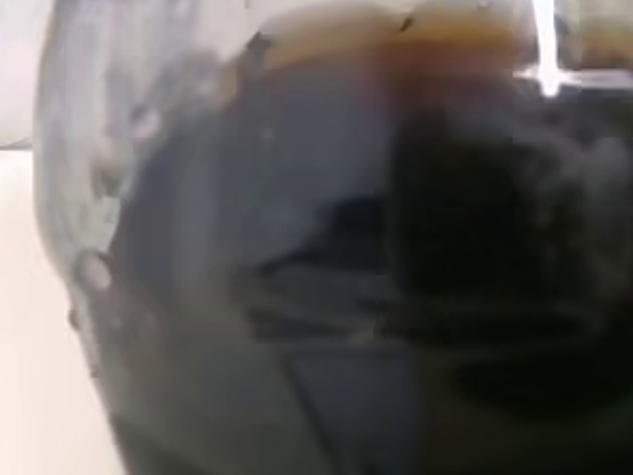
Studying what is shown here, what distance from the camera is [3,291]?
8.18 inches

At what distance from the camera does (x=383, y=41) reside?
0.13 meters

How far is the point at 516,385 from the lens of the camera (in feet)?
0.32

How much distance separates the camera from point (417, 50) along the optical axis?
13.0cm

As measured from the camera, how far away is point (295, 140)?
0.12 meters

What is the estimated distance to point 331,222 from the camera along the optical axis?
0.11m

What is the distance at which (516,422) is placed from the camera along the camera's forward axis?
94 millimetres

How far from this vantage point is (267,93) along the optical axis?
0.13 m

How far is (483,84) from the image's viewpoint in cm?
12.6
